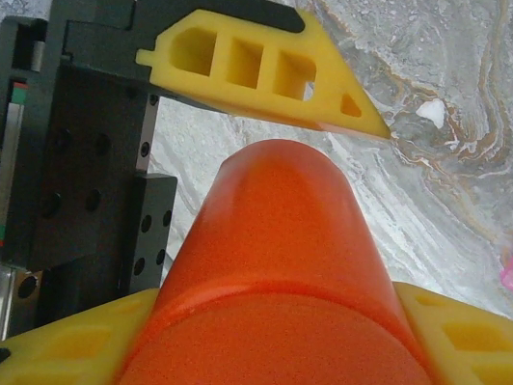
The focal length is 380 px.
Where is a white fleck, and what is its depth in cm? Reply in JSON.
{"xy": [430, 110], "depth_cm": 27.8}
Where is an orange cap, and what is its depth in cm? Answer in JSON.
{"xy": [279, 302], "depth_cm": 5.8}
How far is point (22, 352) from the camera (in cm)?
6.3
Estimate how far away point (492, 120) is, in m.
0.256
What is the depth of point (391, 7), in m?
0.288
